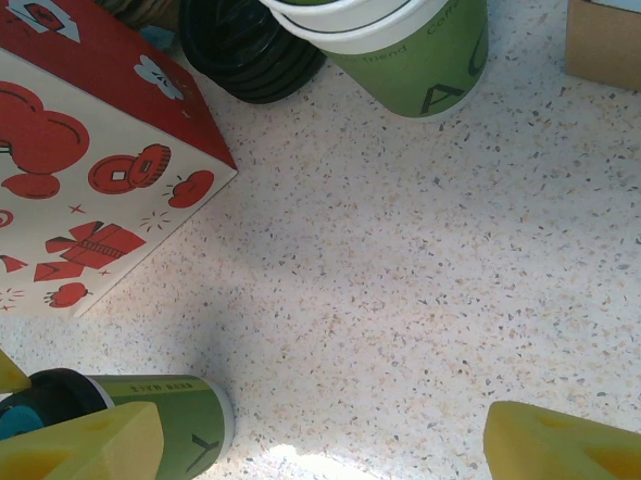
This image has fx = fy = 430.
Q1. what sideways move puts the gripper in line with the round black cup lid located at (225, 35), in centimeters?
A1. 6.1cm left, approximately.

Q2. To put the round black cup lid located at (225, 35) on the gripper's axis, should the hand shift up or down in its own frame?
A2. It's up.

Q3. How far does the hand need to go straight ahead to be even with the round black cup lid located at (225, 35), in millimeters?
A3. 242mm forward.

